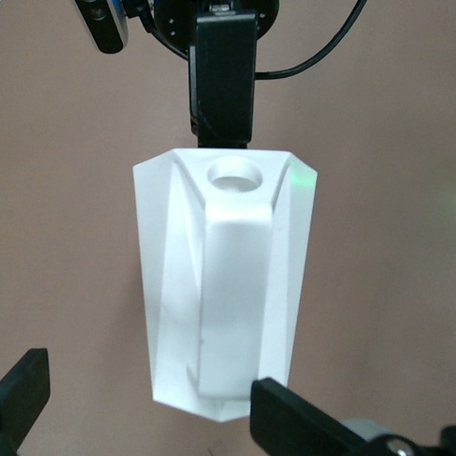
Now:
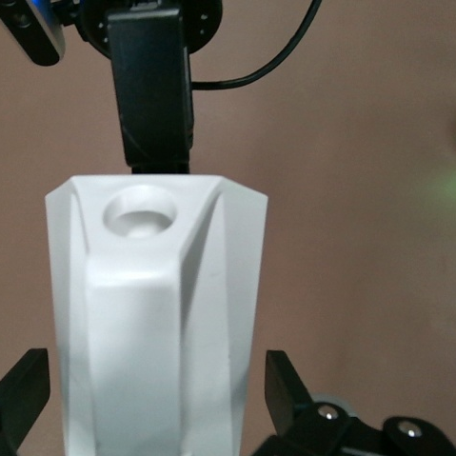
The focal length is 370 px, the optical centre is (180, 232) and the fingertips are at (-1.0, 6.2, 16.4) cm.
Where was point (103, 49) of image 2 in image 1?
[168, 42]
